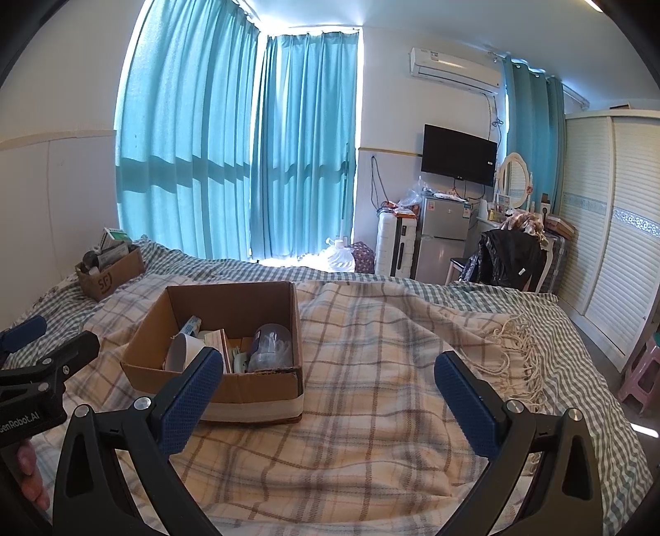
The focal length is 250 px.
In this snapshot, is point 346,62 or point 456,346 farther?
point 346,62

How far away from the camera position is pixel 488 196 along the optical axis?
1972 millimetres

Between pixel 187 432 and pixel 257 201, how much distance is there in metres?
2.43

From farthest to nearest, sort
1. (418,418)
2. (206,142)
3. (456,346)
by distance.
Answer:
(206,142), (456,346), (418,418)

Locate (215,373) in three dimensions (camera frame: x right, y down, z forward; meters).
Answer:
(-0.045, 0.038, 0.089)

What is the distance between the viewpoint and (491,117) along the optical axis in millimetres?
1697

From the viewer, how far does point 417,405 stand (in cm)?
28.4

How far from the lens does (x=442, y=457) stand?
21.9 cm

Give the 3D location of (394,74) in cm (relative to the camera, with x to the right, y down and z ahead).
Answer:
(58.3, -181.2, 169.0)

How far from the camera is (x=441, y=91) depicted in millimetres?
1684

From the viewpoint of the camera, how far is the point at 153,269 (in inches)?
25.84

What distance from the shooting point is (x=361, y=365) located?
1.215 feet

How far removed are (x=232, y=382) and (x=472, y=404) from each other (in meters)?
0.23

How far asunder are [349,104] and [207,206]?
156.4 cm

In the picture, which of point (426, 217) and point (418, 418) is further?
point (426, 217)

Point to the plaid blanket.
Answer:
(371,371)

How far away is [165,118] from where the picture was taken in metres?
0.91

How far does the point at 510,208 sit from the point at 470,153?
0.62 m
